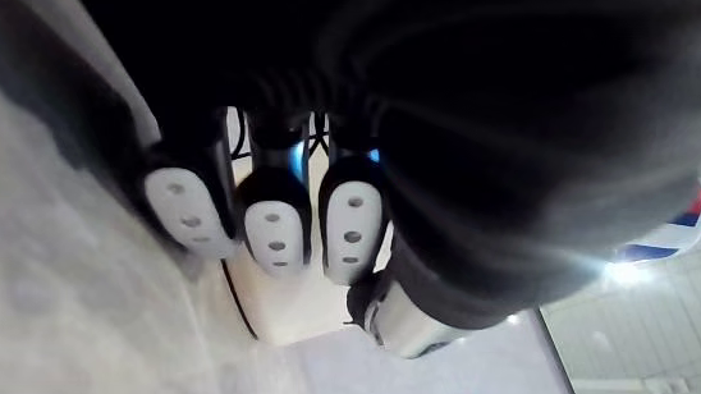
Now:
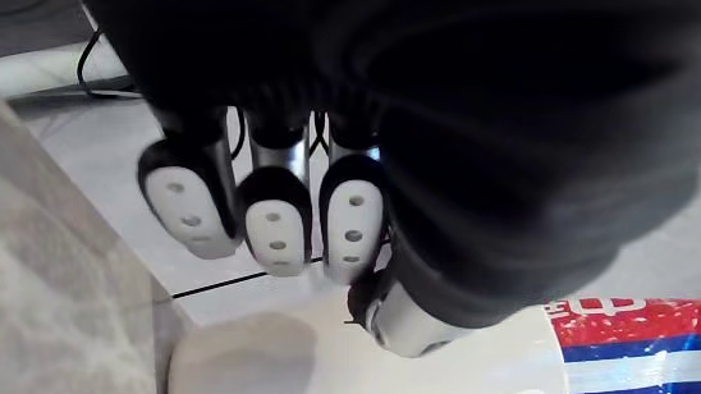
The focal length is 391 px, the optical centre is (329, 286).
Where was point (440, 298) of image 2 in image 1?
on the gripper
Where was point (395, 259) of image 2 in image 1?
on the gripper
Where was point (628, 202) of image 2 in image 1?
on the gripper
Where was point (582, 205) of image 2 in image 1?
on the gripper
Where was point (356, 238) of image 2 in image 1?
on the gripper
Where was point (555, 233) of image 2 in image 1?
on the gripper
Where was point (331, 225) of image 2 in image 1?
on the gripper
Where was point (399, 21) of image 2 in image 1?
on the gripper
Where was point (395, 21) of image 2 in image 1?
on the gripper
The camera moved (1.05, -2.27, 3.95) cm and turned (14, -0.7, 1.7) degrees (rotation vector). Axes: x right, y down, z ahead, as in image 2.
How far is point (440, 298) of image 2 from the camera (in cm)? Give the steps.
Match in image 1: it moves with the camera, so can't triangulate
Depth by eye ≈ 8.8 cm
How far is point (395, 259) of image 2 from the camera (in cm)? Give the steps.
Match in image 1: it moves with the camera, so can't triangulate
Depth by eye ≈ 9.2 cm
